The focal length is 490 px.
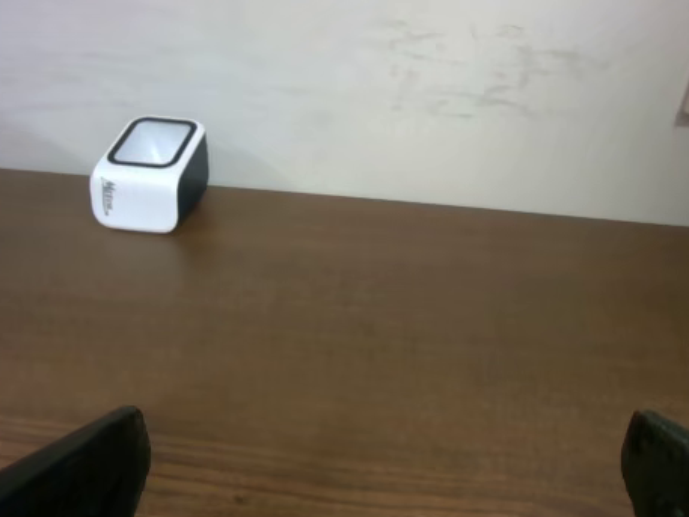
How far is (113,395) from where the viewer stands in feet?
1.081

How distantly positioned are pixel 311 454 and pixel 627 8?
53.8 cm

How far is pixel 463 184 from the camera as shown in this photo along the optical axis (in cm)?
61.4

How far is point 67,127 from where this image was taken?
63.0 cm

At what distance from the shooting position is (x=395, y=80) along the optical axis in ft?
1.839

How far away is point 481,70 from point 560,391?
1.217 feet

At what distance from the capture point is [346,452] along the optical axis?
0.962 ft

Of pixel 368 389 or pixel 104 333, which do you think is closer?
pixel 368 389

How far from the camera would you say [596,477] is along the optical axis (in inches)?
10.99

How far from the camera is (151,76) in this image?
588 millimetres

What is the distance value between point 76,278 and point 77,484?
16.49 inches

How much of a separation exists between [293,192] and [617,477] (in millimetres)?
477

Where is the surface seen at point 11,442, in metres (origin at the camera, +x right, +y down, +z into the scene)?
(-0.191, 0.106, 0.297)

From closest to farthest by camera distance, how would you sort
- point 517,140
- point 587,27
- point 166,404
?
point 166,404
point 587,27
point 517,140

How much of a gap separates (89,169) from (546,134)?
579 millimetres

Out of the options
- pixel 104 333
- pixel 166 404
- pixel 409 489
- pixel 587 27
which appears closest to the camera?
pixel 409 489

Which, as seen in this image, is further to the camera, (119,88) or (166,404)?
(119,88)

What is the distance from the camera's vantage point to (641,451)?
85mm

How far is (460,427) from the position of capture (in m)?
0.312

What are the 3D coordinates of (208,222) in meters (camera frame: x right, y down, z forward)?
(-0.148, -0.040, 0.554)

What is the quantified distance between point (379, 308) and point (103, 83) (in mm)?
438

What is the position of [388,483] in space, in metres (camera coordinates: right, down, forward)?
(0.025, 0.127, 0.275)
